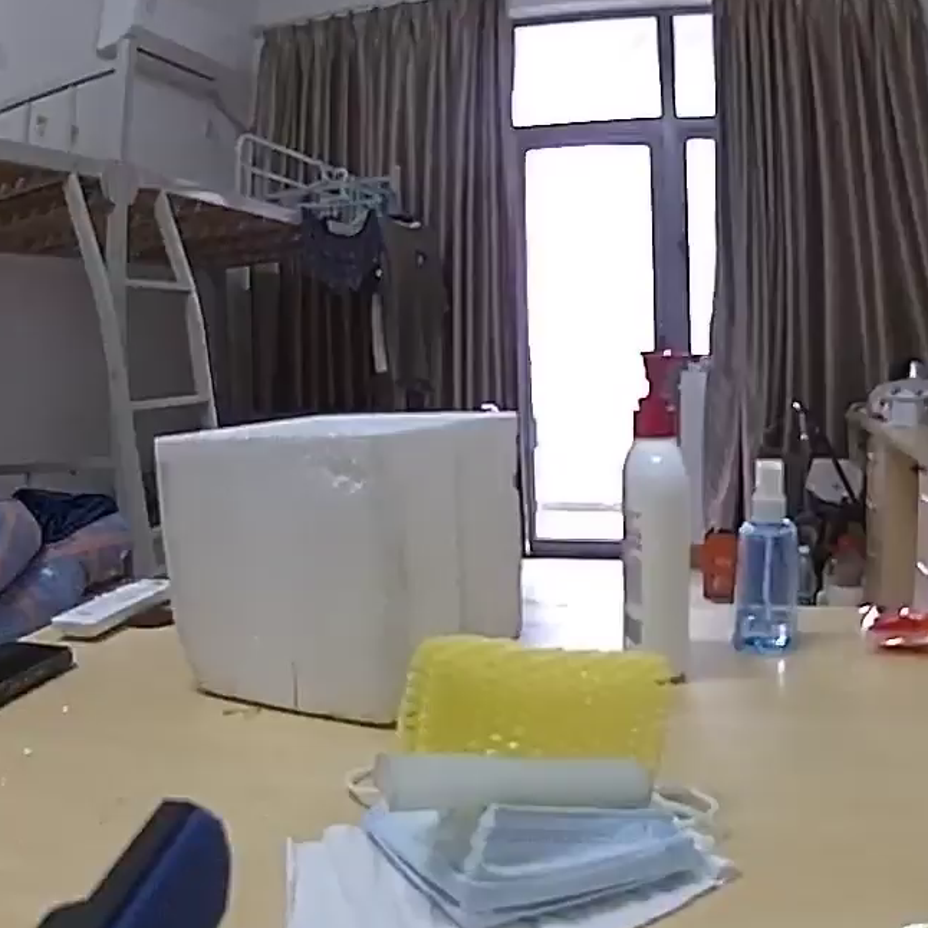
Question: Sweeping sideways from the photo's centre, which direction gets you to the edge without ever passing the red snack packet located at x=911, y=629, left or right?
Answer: left

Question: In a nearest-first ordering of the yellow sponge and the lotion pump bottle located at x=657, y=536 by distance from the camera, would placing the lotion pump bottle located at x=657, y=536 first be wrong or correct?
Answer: wrong

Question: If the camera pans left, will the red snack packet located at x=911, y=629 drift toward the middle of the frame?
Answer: no

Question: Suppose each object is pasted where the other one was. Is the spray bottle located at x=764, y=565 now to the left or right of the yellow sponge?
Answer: left

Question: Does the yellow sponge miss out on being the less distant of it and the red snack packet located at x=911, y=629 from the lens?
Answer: no

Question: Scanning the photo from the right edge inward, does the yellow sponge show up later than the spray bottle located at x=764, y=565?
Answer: yes

